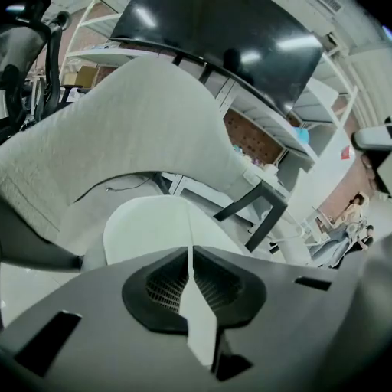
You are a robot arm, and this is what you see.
Pixel (233, 95) is how far from the camera? Report lengths in mm. Roughly is fine. Return JSON.
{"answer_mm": 595}
What's the range from the camera to pixel (241, 194)? Report lengths in mm. Roughly is fine. Return JSON.
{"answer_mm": 358}
is pixel (203, 180) closer than 800 millimetres to the camera
Return JSON.
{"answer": true}
the depth at pixel (152, 99)? Report lengths in mm. Roughly is fine. Return JSON.
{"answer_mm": 171}
How far back from the lens is pixel (224, 89)? Report lengths in mm. Roughly is fine. Return JSON.
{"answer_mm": 575}
How far into the scene is pixel (291, 142), counting from the camera? Report lengths in mm. Roughly is fine. Return JSON.
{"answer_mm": 928}
